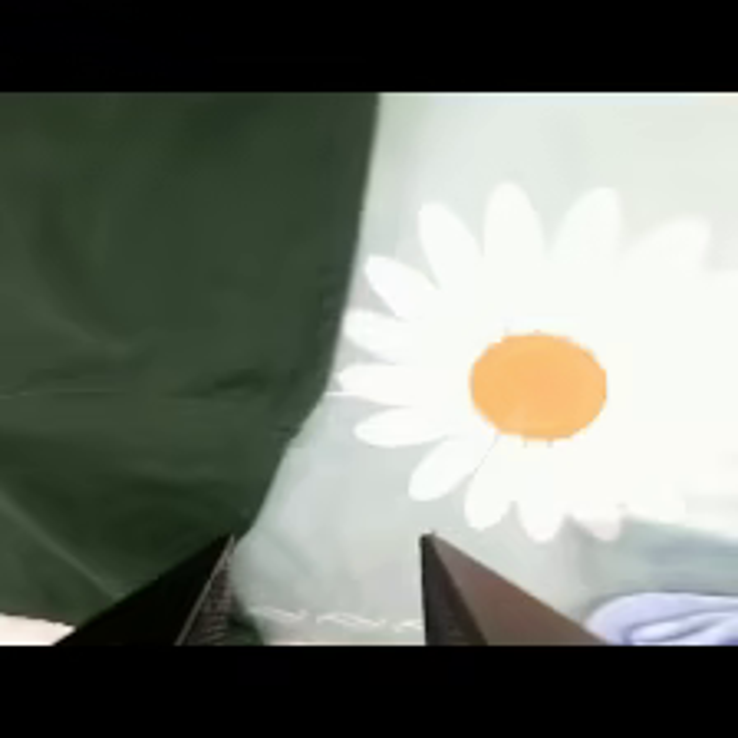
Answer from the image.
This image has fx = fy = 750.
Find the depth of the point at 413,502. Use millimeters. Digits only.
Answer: 284
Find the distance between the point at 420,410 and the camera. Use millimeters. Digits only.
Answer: 254
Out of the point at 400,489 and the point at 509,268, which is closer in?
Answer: point at 509,268
